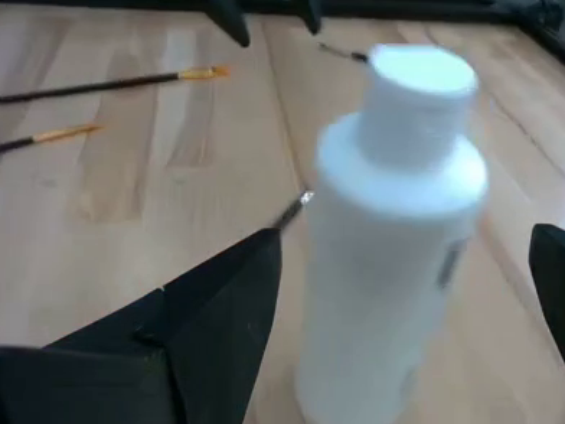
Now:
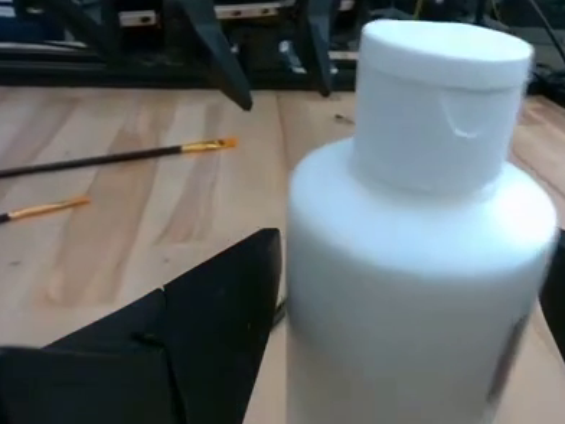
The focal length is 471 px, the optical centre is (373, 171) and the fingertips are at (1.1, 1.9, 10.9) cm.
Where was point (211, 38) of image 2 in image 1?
out of view
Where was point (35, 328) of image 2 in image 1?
[76, 244]
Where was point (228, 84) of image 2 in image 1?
[225, 22]
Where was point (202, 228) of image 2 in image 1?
[207, 154]
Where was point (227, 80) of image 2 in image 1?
[224, 18]
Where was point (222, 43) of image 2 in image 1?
out of view
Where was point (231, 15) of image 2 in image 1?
out of view
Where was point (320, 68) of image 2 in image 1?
[311, 9]
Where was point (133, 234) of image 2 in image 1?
[145, 157]
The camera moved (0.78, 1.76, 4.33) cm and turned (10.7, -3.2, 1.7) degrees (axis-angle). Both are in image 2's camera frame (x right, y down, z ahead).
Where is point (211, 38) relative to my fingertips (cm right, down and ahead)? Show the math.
Same point in image 1: out of view, so can't triangulate
Depth ≈ 28.1 cm
Right of the camera = (x − centre x) × depth ÷ focal length = (211 − 373) × 28.1 ÷ 471 = -9.7 cm
Down from the camera = (y − centre y) × depth ÷ focal length = (38 − 171) × 28.1 ÷ 471 = -7.9 cm
From the fingertips = (right, down, depth) − fingertips = (-9.7, -7.9, 28.1) − (1.1, 1.9, 10.9) = (-10.8, -9.8, 17.2) cm
Would the fingertips close on that exact spot? no
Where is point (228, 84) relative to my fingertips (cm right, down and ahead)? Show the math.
Same point in image 1: (225, 22)
Lens distortion: small
Corrected for the turn = (225, 22) rotated by (-10.7, 3.2, -1.7) degrees = (256, 120)
Parallax in y = 120 − 84 = 36 px
Pixels from centre = 120 − 171 = -51 px
Depth = (focal length × move down − pixels from centre × move ahead) ÷ parallax = (471 × 1.76 − (-51) × 4.33) ÷ 36 = (828.96 − (-220.83)) ÷ 36 = 1049.79 ÷ 36 = 29.2 cm
Right of the camera = (x − centre x) × depth ÷ focal length = (228 − 373) × 29.2 ÷ 471 = -9.0 cm
Down from the camera = (y − centre y) × depth ÷ focal length = (84 − 171) × 29.2 ÷ 471 = -5.4 cm
From the fingertips = (right, down, depth) − fingertips = (-9.0, -5.4, 29.2) − (1.1, 1.9, 10.9) = (-10.1, -7.3, 18.3) cm
Would the fingertips close on that exact spot? no
